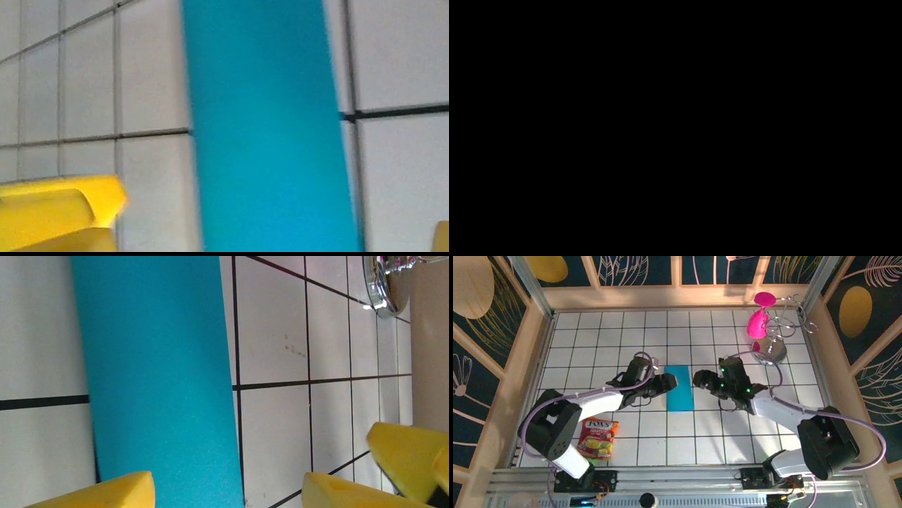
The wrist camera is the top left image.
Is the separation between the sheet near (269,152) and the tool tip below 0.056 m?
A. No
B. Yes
A
